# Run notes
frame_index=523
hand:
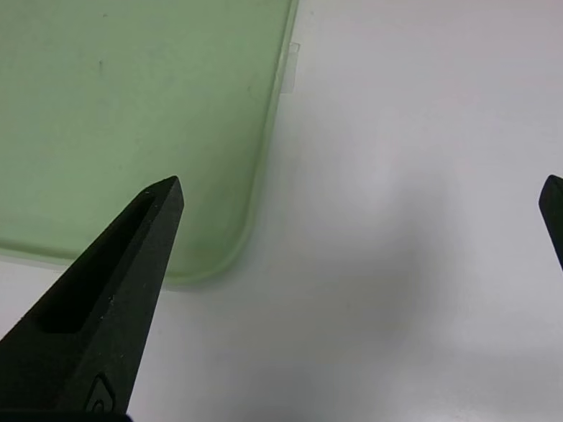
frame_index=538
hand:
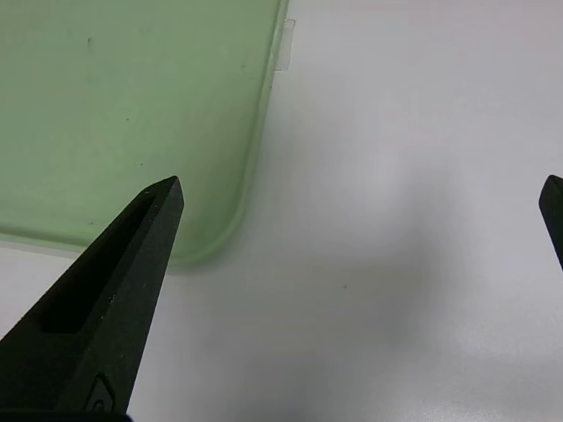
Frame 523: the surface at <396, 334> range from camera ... 21 cm
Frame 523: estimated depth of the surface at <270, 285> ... 23 cm
